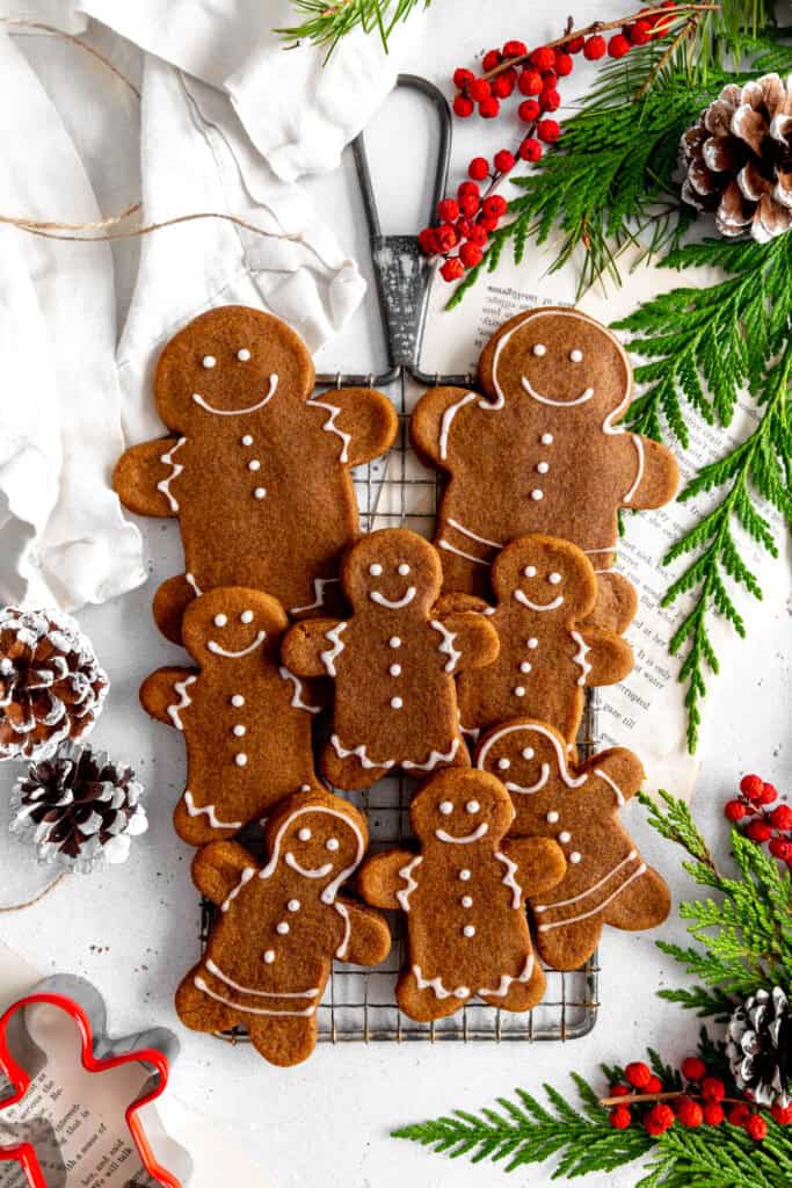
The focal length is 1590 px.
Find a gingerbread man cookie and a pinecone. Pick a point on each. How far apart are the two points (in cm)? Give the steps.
Gingerbread man cookie: at (252, 462), depth ≈ 55.7 cm
Pinecone: at (79, 808), depth ≈ 55.7 cm
Difference in the image plane ≈ 13.6 cm
Depth difference = 55.7 - 55.7 = 0.0 cm
Total distance = √(difference in the image plane² + depth difference²) = √(13.6² + 0.0²) = 13.6 cm
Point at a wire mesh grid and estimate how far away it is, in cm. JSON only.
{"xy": [391, 824], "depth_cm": 57.7}
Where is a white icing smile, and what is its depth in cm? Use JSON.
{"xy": [238, 411], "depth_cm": 55.8}
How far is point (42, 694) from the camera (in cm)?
53.9
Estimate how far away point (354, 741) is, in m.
0.550
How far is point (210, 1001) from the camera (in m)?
0.560
